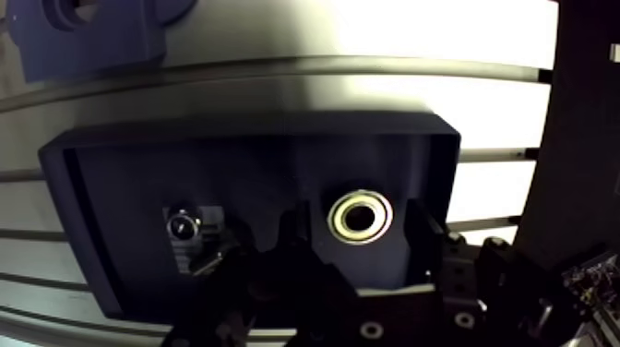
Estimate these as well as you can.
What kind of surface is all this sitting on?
It's on a pale, metallic-looking table with long parallel slots.
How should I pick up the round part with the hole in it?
Grip gently across its outer rim.
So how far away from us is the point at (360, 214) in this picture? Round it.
7 in
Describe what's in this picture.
A wrist-camera view, with the dark gripper at the bottom edge, of a dark blue tray holding a shiny metal ring and a small metal part with a square base.
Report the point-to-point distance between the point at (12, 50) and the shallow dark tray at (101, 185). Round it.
4 in
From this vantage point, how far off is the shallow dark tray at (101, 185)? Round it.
7 in
